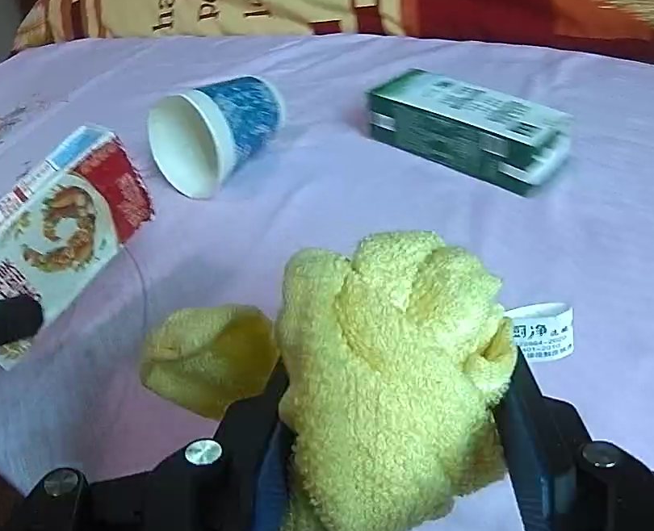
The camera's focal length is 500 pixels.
Point x=382, y=478 — depth? No need to be exact. Spell it out. Answer: eight centimetres
How far into the scene is point x=642, y=247, counting from the camera? No need to be exact. Spell it out. Answer: twenty-three centimetres
Let me check the distance from point x=41, y=118 to point x=320, y=273. No need to be exact. Spell it out. Answer: fifty-five centimetres
What's the camera depth reading for point x=92, y=235? No need to be exact. Spell it out. Answer: twenty centimetres
Depth reading at point x=446, y=84? No need to be exact. Spell it out. Answer: thirty-one centimetres
Which of point x=320, y=273 and point x=41, y=118 is at the front, depth-wise? Answer: point x=320, y=273
distance from camera to point x=199, y=105? No need to be exact. Spell it out. Answer: twenty-nine centimetres
Kindly provide the distance between point x=92, y=235 and point x=382, y=478. No need to be exact. Spell it out. Answer: seventeen centimetres
